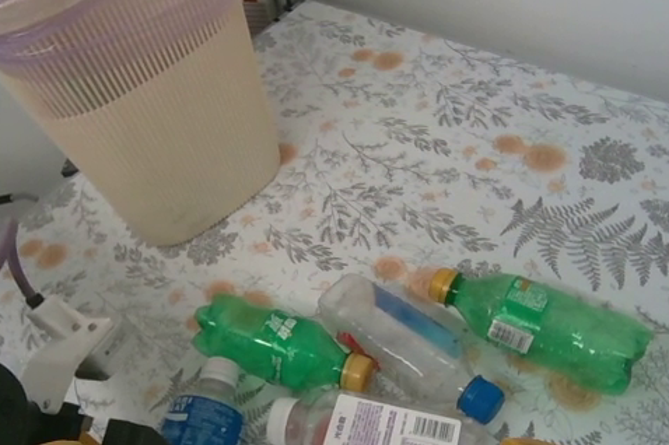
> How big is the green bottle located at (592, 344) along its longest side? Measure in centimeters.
15.5 centimeters.
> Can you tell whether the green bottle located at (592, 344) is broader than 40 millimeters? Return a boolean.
True
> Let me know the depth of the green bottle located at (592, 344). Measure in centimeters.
38.7 centimeters.
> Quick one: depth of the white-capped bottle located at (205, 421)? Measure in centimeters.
42.0 centimeters.
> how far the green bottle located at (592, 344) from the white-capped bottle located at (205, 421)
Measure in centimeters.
28.8 centimeters.
